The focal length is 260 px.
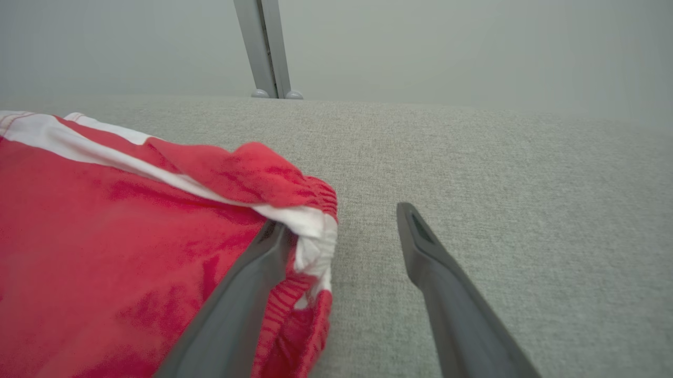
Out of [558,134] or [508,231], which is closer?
[508,231]

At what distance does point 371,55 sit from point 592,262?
471 millimetres

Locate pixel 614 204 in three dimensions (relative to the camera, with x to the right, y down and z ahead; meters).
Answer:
(0.174, 0.010, 0.154)

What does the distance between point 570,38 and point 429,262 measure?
1.936 feet

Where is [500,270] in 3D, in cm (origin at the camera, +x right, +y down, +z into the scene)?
(7.8, 3.9, 12.2)

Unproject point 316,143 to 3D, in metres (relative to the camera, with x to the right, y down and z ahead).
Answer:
(-0.015, -0.034, 0.197)

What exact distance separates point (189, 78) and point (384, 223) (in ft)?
1.968

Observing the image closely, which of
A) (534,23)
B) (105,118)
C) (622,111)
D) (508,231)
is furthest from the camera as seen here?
(622,111)

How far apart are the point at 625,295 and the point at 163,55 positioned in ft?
2.365

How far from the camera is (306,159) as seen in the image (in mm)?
180

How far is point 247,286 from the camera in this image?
69 millimetres

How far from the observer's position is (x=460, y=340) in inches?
2.37

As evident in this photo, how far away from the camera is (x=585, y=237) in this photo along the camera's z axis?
0.136 meters

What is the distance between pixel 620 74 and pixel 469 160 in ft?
1.815

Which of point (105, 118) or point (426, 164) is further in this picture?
point (105, 118)

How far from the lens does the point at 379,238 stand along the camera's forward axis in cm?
13.4

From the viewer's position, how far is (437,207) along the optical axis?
14.9 cm

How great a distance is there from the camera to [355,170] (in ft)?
0.568

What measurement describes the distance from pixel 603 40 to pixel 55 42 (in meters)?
1.077

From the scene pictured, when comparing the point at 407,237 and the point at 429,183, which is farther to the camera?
the point at 429,183

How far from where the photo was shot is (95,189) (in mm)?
150

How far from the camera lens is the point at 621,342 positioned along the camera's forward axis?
10.0cm

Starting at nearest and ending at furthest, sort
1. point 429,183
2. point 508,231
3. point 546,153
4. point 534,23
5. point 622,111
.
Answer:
point 508,231 < point 429,183 < point 546,153 < point 534,23 < point 622,111
